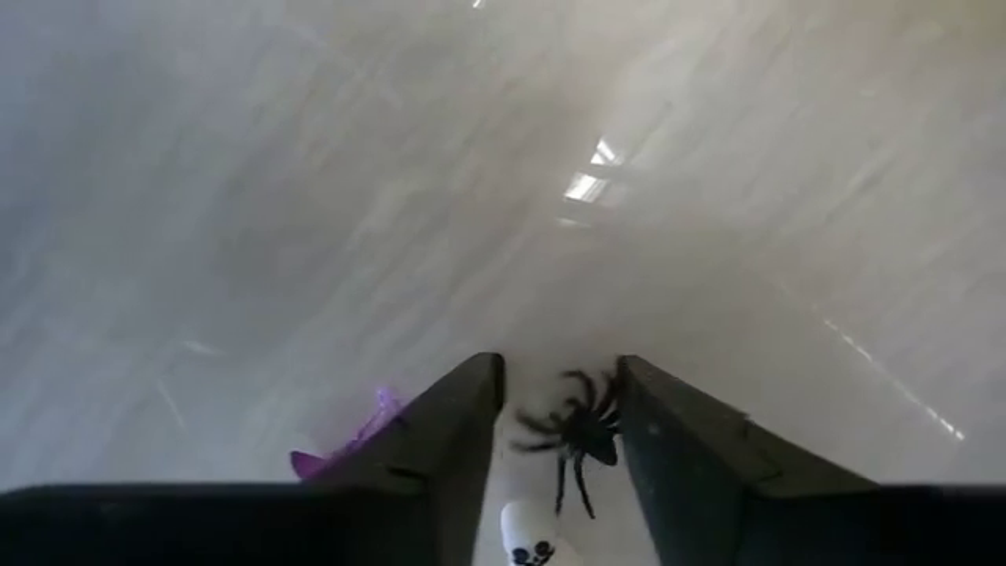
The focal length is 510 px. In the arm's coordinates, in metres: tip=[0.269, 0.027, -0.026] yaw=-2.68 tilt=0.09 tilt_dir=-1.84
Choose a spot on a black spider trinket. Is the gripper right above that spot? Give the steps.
Black spider trinket: pixel (574, 433)
Where the gripper would land: (554, 376)
Error right in the picture ≈ 0.001 m
Error up in the picture ≈ -0.002 m
Picture right, in the arm's axes = (cos(yaw), sin(yaw)) = (cos(-2.68), sin(-2.68)) = (-0.895, -0.445)
Picture up, in the arm's axes = (-sin(yaw), cos(yaw)) = (0.445, -0.895)
Move = error right × picture right + error up × picture up = 0.001 × (-0.895, -0.445) + (-0.002) × (0.445, -0.895) = (-0.002, 0.001) m
Goal = tip + move = (0.269, 0.027) + (-0.002, 0.001) = (0.267, 0.028) m
Distance to move = √((-0.002)² + 0.001²) = 0.002 m
Lined up (within 0.02 m)? 0.002 < 0.02, so yes
